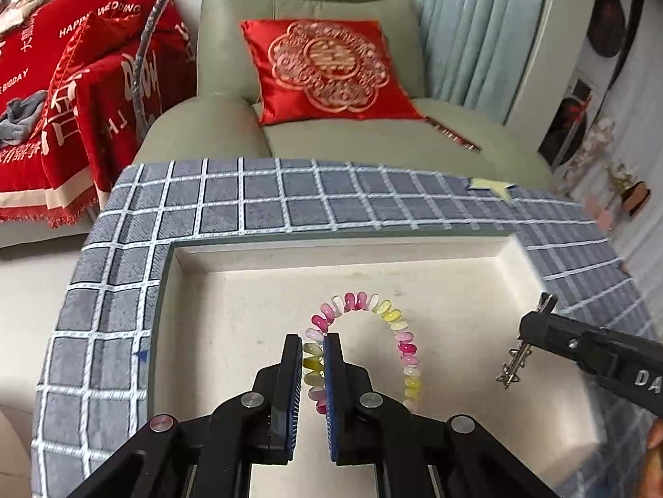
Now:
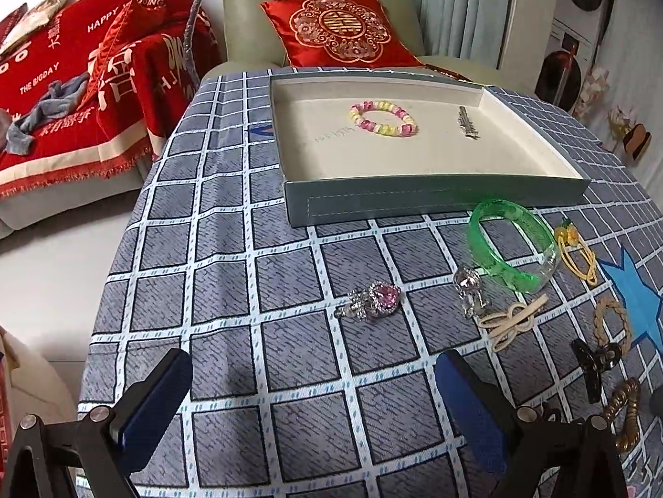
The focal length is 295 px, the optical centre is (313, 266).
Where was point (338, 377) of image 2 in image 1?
out of view
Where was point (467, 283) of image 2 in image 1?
out of view
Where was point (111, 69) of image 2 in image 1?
[54, 106]
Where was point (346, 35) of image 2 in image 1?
[334, 73]
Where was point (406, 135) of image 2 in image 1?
hidden
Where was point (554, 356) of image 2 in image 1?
out of view
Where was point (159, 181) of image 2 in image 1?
[45, 437]
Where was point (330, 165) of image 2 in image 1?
hidden
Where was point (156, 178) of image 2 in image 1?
[42, 428]
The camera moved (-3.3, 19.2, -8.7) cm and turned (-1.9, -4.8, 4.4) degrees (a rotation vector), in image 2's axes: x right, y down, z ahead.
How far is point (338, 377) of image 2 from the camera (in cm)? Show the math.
Same point in image 1: out of view, so can't triangulate
Estimated depth ≈ 12.8 cm
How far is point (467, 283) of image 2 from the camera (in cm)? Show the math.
Same point in image 1: out of view, so can't triangulate
Estimated depth ≈ 15.1 cm
